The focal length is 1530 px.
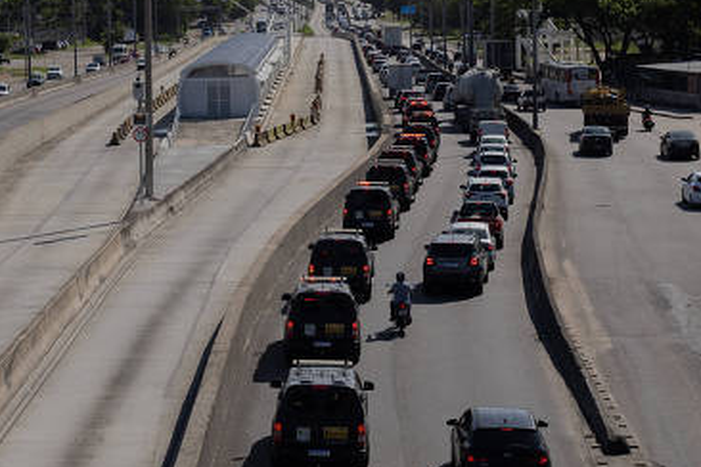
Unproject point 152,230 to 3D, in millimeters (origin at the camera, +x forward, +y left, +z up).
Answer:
(54720, 7115, 101)

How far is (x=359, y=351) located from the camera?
3542 cm

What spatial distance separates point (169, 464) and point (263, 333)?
1193cm

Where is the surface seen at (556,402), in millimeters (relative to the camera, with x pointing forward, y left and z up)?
(32577, -4330, -3566)

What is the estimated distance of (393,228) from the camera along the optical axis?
55378 mm

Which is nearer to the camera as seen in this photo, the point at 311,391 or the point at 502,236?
the point at 311,391

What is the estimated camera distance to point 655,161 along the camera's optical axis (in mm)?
80185

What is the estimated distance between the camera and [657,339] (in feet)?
128

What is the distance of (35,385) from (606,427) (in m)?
12.3

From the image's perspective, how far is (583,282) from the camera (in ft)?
155

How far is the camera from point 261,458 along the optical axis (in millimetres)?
28100

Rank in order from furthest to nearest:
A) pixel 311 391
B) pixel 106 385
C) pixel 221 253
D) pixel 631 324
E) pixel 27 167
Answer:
pixel 27 167 > pixel 221 253 > pixel 631 324 > pixel 106 385 > pixel 311 391

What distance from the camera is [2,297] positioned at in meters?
44.7

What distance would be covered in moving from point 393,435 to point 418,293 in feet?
50.2

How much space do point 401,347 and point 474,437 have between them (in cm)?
1257

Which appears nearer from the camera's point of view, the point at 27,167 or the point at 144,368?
the point at 144,368

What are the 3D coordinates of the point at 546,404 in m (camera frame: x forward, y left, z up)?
(32.41, -4.11, -3.59)

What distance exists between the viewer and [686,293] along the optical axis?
45.1 m

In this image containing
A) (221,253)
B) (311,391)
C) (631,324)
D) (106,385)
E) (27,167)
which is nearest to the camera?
(311,391)

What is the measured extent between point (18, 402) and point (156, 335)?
23.4ft

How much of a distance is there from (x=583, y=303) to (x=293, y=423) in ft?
64.3

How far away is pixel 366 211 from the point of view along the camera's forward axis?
54.9m

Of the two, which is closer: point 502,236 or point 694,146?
point 502,236
